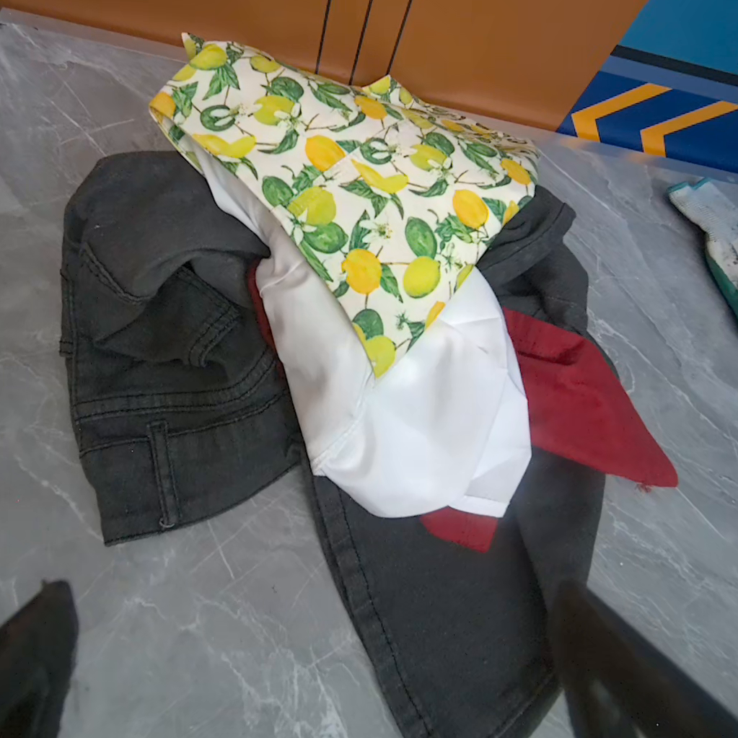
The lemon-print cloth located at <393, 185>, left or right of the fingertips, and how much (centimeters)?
right by 4.6cm
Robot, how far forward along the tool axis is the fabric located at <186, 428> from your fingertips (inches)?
~7.2in
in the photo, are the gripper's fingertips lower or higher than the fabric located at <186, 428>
lower
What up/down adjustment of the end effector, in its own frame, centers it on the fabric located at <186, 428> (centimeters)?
down by 9.8cm
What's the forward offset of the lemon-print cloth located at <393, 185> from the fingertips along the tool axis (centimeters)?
~21.6cm
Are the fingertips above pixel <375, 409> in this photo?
no
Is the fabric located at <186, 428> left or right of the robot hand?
left
